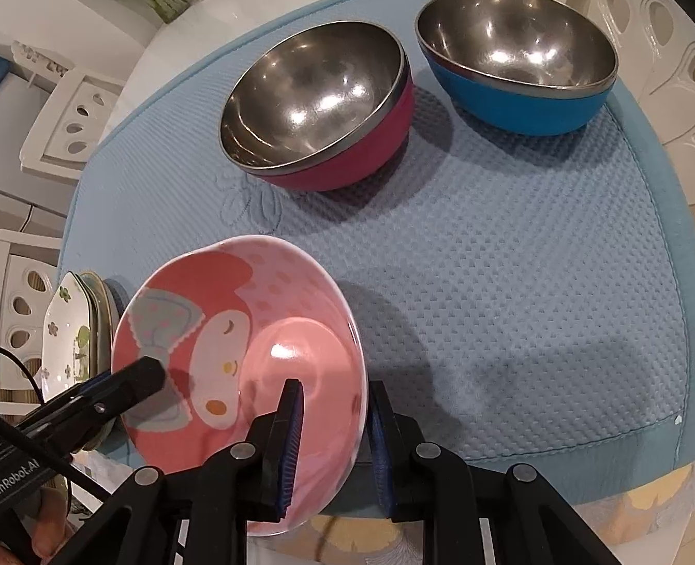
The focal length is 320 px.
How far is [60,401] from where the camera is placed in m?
0.12

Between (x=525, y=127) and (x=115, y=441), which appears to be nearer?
(x=525, y=127)

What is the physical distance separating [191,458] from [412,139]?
0.735 ft

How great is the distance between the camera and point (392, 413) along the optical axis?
94 millimetres

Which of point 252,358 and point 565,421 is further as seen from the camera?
point 252,358

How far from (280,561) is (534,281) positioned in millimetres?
240

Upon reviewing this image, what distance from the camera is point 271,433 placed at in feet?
0.27

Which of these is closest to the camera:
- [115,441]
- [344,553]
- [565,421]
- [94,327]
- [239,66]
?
[565,421]

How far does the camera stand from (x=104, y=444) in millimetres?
234

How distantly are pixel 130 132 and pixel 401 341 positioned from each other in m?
0.46

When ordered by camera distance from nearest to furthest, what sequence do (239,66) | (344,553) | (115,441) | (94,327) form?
1. (344,553)
2. (94,327)
3. (115,441)
4. (239,66)

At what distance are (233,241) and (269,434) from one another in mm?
81

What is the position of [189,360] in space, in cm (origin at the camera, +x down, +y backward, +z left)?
(4.2, -15.5, 8.6)

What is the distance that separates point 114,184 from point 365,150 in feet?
1.19

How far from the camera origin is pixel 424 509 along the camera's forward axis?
61 mm

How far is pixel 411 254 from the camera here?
170 millimetres

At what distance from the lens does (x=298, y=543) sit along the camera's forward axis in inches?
6.00

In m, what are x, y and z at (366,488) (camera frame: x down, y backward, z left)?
(0.113, -0.149, -0.012)

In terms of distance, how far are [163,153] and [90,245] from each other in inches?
6.45

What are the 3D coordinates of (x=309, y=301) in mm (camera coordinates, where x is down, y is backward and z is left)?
(9, -146, 18)

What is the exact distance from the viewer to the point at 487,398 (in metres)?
0.14

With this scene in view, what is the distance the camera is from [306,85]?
0.18 meters
